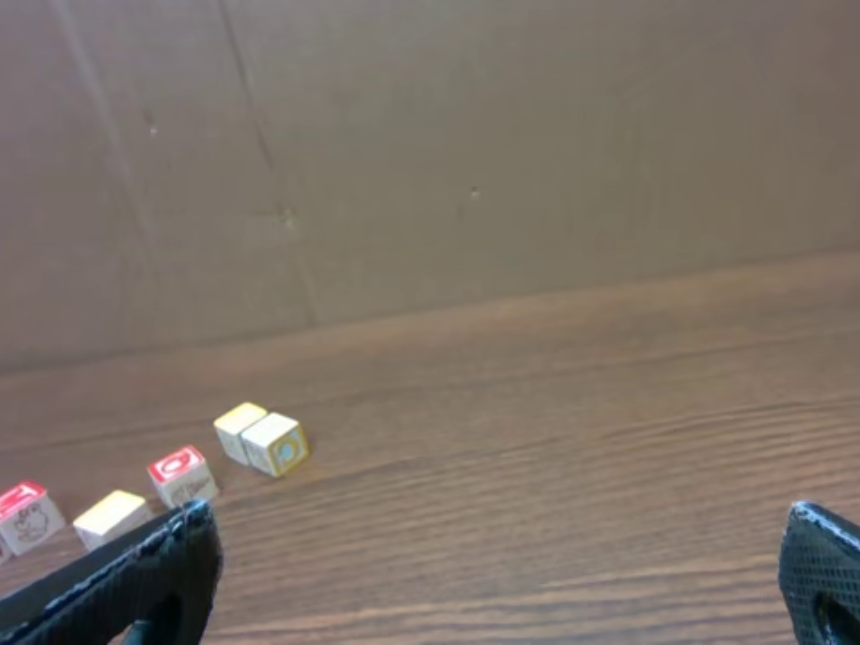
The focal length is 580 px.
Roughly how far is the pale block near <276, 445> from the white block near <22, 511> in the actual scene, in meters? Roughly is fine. 0.16 meters
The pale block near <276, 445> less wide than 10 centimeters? Yes
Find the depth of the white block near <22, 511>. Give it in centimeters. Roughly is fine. 37 centimeters
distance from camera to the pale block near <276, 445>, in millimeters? 403 millimeters
